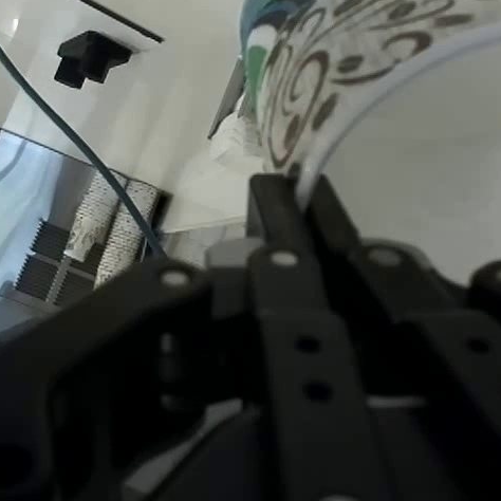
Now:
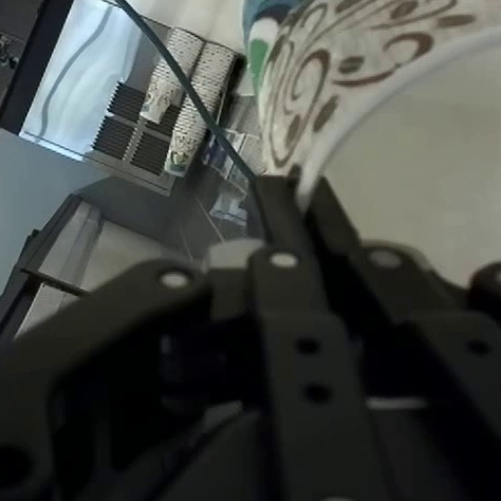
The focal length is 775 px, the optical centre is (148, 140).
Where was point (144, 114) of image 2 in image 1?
[68, 253]
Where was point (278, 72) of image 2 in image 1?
moved
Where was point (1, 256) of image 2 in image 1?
out of view
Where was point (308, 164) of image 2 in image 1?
moved
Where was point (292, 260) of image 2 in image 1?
on the gripper
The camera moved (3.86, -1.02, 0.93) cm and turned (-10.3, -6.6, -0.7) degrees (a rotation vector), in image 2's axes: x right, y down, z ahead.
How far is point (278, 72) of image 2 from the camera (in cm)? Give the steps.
Same point in image 1: it moved, so can't triangulate
Estimated depth ≈ 19.5 cm
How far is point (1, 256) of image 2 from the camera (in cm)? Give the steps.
Same point in image 1: out of view, so can't triangulate
Estimated depth ≈ 281.5 cm
